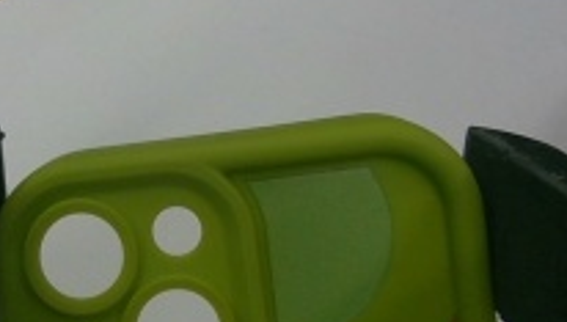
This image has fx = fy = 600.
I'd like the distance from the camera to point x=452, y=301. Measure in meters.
0.091

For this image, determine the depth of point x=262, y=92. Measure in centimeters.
32.2

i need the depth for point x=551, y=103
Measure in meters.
0.334

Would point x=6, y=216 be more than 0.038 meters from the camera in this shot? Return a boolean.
true

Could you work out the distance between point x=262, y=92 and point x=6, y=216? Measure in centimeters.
24.6

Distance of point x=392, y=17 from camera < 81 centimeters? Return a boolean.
true

